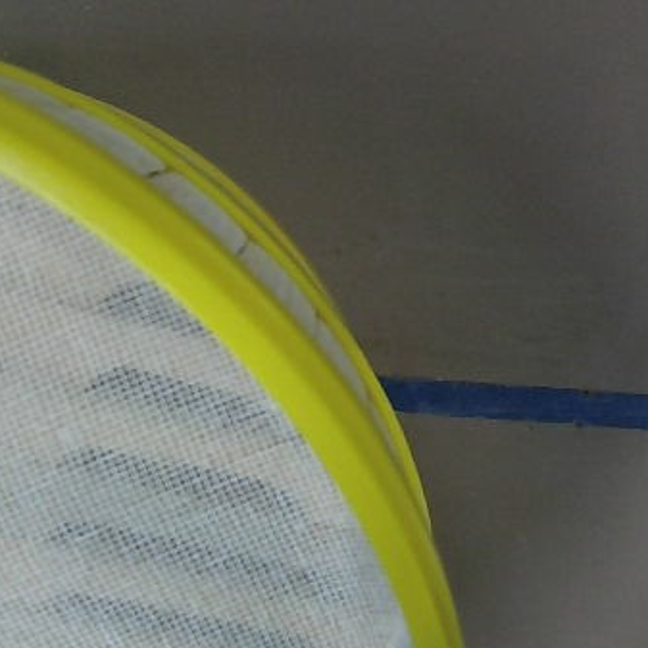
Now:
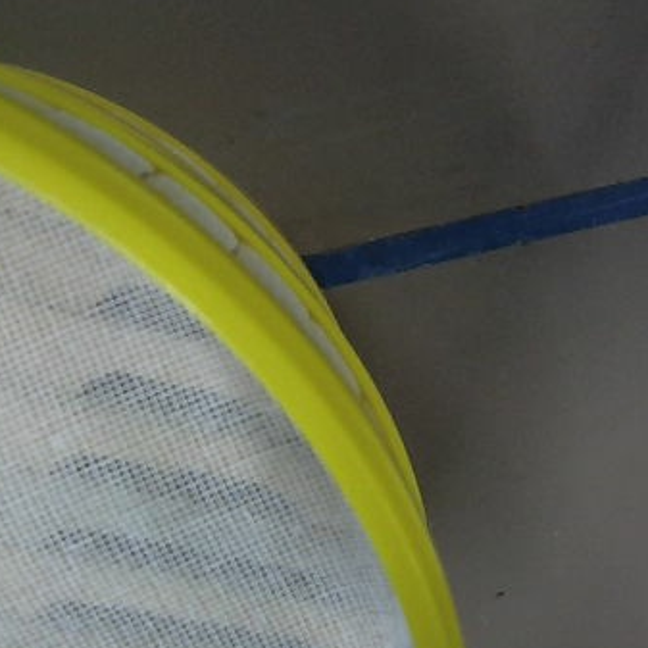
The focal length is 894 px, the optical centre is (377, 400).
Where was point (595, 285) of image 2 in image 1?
[633, 483]
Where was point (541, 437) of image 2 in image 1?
[539, 607]
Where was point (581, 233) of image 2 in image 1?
[635, 432]
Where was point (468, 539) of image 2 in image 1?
out of view
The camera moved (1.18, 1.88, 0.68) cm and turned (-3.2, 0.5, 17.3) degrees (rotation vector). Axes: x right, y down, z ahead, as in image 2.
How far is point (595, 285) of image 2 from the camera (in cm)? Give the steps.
Match in image 1: (633, 483)
Lens distortion: small
Without the rotation = (633, 483) rotated by (3.2, -0.5, -17.3) degrees = (630, 355)
Parallax in y = 355 − 285 = 70 px
Pixels from centre = 355 − 400 = -45 px
Depth = (focal length × move down − pixels from centre × move ahead) ÷ parallax = (894 × 1.88 − (-45) × 0.68) ÷ 70 = (1680.72 − (-30.6)) ÷ 70 = 1711.32 ÷ 70 = 24.4 cm
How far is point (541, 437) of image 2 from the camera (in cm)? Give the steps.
Match in image 1: (539, 607)
Lens distortion: small
Without the rotation = (539, 607) rotated by (3.2, -0.5, -17.3) degrees = (576, 500)
Parallax in y = 500 − 437 = 63 px
Pixels from centre = 500 − 400 = 100 px
Depth = (focal length × move down − pixels from centre × move ahead) ÷ parallax = (894 × 1.88 − 100 × 0.68) ÷ 63 = (1680.72 − 68) ÷ 63 = 1612.72 ÷ 63 = 25.6 cm
